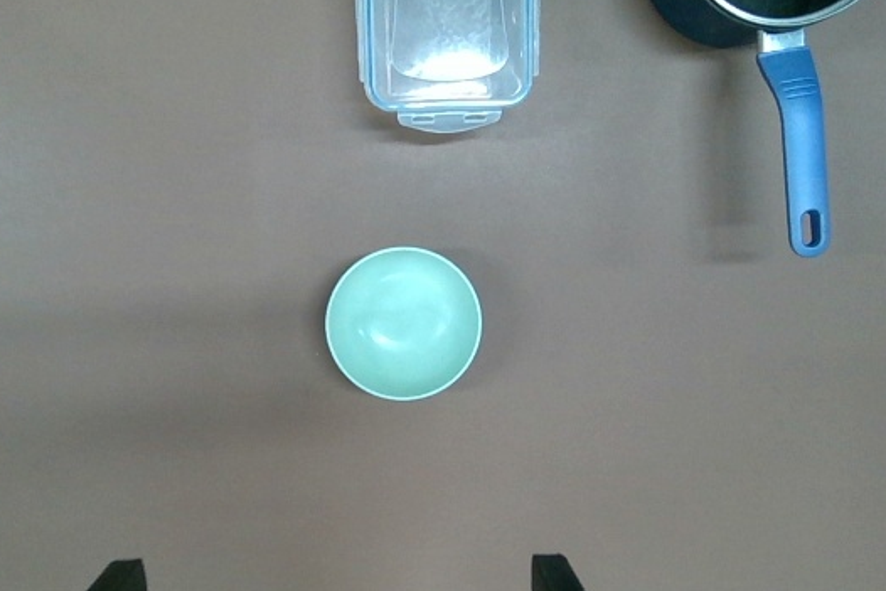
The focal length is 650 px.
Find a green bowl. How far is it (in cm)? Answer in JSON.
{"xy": [403, 310], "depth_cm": 60.5}
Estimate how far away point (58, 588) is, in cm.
66.2
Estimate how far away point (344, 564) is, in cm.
65.6
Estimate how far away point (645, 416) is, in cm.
62.7
